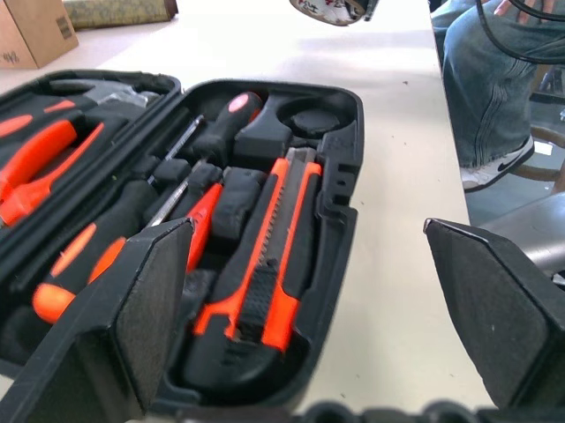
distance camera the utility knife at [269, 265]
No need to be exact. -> The depth is 0.16m.
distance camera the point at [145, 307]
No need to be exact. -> The depth is 0.07m.
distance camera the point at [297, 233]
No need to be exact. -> The depth is 0.17m.
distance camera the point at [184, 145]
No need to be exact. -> The depth is 0.24m.
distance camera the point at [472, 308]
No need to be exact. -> The depth is 0.08m.
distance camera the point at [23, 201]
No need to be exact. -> The depth is 0.19m.
